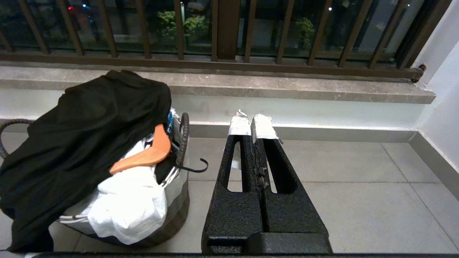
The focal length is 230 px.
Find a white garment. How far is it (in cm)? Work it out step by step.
Pixel: (128, 210)
Endpoints: (113, 175), (141, 240)
Span in pixels = √((141 - 113)² + (240 - 175)²) = 71 px
Real span ≈ 12.7 cm
Depth = focal length · real span / span in pixels = 230 · 12.7 / 71 = 41.1 cm
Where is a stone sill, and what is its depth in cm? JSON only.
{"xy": [188, 82], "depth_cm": 85.1}
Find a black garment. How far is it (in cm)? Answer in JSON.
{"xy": [110, 110], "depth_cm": 50.9}
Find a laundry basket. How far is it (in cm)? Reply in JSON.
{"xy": [176, 185], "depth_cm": 49.5}
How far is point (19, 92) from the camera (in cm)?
87.9
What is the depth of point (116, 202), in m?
0.393
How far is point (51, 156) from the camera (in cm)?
44.0
